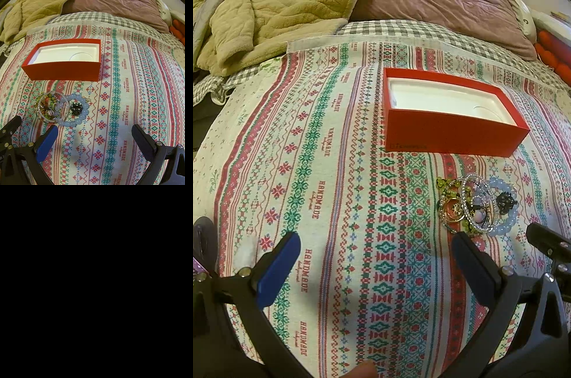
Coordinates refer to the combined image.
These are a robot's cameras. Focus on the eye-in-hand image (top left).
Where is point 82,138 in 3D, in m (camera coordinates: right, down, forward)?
(-0.020, 0.083, 0.143)

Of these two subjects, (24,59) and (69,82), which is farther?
(24,59)

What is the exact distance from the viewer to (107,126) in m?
0.154

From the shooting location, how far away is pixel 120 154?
12.8cm

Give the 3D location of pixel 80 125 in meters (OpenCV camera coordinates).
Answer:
(-0.023, 0.060, 0.155)

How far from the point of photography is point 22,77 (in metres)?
0.203

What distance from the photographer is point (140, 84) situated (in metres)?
0.192

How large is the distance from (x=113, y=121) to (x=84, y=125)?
0.055 metres

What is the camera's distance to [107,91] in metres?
0.184

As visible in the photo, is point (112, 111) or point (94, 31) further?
point (94, 31)

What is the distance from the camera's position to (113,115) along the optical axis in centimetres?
16.4

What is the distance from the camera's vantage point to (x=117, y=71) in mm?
214

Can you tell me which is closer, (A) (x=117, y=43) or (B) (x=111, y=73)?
(B) (x=111, y=73)

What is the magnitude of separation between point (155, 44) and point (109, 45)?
25.6cm

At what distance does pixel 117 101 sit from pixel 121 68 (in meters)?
0.097

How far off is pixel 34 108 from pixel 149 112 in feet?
0.850

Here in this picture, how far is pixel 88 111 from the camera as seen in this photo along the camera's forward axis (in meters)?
0.167
